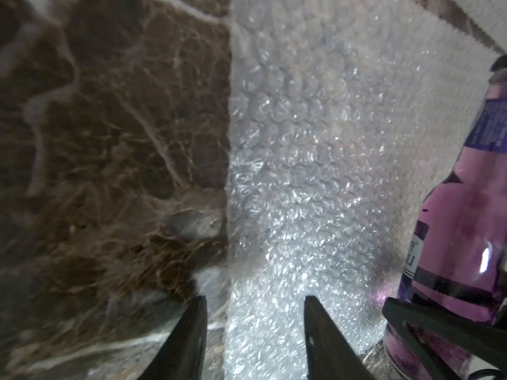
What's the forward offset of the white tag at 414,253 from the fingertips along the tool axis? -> 5.7cm
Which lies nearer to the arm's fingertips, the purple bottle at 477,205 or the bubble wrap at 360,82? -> the bubble wrap
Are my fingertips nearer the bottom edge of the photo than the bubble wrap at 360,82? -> yes
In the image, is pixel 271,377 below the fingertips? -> yes
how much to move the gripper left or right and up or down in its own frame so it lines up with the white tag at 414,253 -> right by 11.5cm and down by 2.4cm
